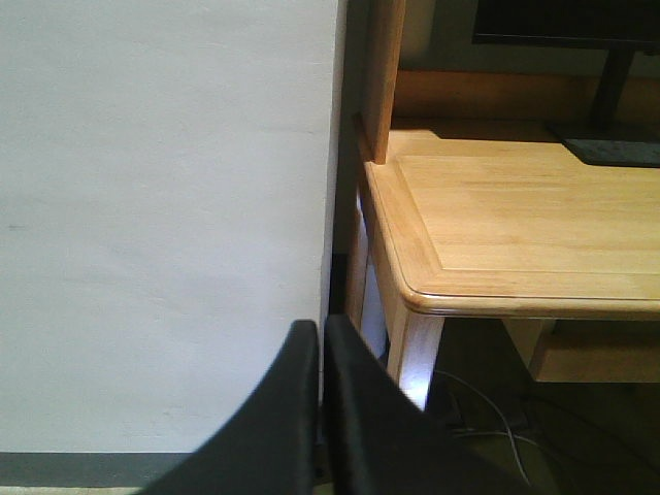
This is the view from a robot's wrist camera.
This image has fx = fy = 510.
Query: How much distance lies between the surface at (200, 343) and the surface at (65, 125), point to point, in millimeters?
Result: 372 millimeters.
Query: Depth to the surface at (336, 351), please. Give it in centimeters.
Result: 10.1 centimeters.
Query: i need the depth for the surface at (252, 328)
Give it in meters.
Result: 0.801 meters.
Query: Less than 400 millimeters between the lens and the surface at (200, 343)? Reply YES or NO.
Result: NO.
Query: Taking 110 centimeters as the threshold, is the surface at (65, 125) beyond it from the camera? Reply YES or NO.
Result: NO.
